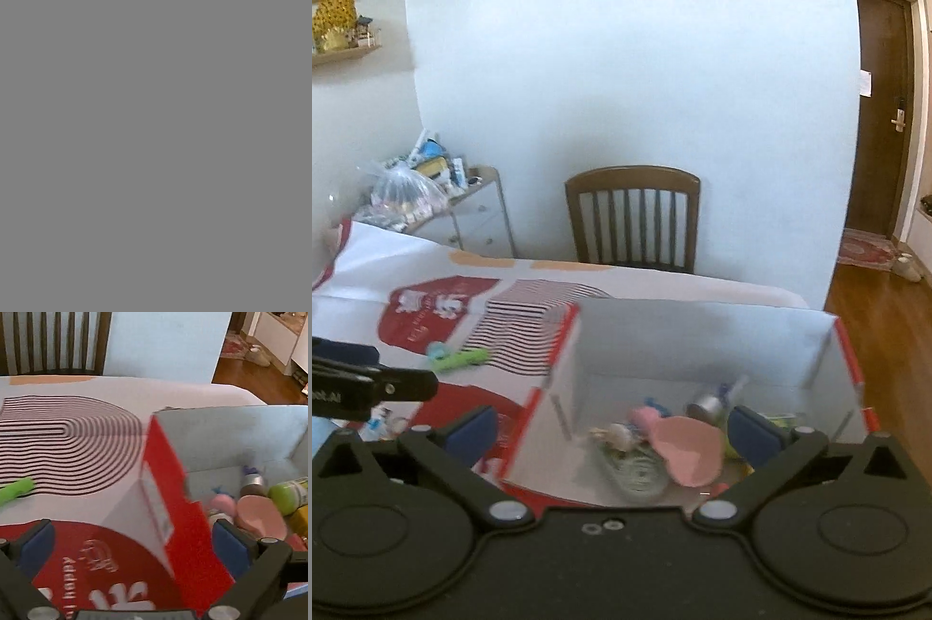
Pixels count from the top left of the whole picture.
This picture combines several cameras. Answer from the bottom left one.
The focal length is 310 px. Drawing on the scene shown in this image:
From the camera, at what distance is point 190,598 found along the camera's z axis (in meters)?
0.29

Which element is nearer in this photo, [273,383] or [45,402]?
[45,402]

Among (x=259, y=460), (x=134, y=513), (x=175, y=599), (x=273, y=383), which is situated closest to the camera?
(x=175, y=599)

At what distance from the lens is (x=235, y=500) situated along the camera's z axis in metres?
0.41

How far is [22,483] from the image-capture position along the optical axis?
0.35 metres

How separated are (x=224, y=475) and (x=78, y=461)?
210 millimetres

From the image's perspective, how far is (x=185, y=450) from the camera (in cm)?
39.9

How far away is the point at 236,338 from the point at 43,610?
10.490 ft

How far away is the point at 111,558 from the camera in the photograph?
326 mm

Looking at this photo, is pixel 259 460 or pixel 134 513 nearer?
pixel 134 513

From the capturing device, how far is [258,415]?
402 mm

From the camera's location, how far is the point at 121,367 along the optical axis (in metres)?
1.28

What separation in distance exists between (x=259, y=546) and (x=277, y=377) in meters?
2.75

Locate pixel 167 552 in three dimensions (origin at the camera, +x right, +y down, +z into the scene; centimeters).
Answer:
(1.6, 9.8, 34.2)

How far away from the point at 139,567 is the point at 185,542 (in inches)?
2.75

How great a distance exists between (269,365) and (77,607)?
2.85 metres

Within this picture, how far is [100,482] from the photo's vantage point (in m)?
0.40

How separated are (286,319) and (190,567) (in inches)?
112.09

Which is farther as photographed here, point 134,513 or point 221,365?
point 221,365

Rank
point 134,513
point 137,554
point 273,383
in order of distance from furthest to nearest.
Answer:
point 273,383
point 134,513
point 137,554

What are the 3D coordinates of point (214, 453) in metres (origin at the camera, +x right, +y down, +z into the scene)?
(0.085, -0.017, 0.425)

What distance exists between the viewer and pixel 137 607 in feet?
0.96

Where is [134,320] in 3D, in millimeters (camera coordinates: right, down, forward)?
(-71, -580, 1132)
